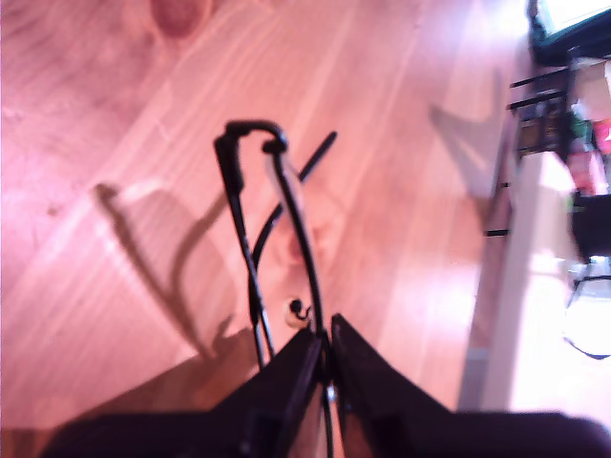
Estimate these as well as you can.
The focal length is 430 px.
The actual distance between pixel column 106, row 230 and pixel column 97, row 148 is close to 0.9 inches.
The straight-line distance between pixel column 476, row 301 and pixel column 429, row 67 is 5.7 inches.
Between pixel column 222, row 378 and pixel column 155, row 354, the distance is 1.0 inches.
